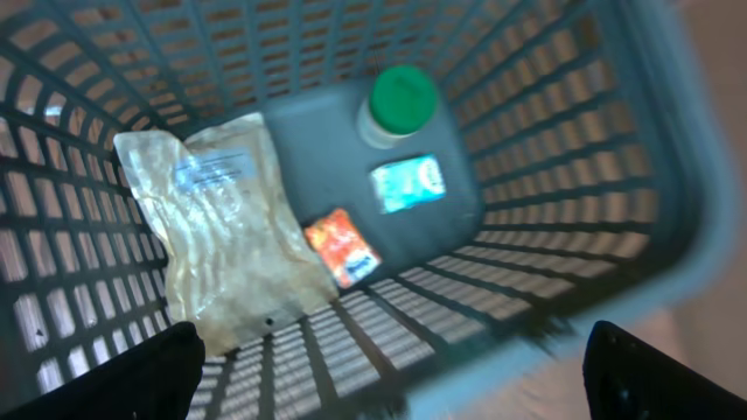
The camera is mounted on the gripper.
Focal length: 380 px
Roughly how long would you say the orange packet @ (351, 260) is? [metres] ~0.076 metres.
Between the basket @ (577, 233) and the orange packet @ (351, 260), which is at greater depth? The orange packet.
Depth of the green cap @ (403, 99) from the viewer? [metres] ~0.379 metres.
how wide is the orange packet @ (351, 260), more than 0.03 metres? Yes.
